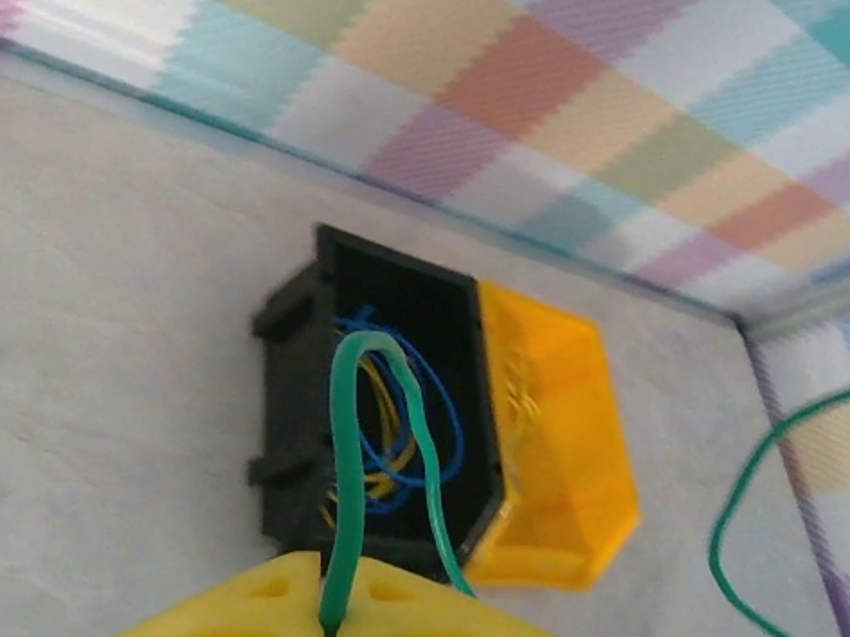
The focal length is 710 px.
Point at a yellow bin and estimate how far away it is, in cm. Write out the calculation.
Location: (560, 470)
Edge pixels: (550, 587), (563, 312)
Size in pixels = √((563 − 550)² + (587 − 312)²) = 275 px
Real size ≈ 18.2 cm
Distance = focal length × real size ÷ size in pixels = 710 × 18.2 ÷ 275 = 47.0 cm
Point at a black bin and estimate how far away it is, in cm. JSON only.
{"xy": [285, 436], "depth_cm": 37.7}
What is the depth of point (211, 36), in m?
0.436
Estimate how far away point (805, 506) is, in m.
0.802
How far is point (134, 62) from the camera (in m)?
0.449
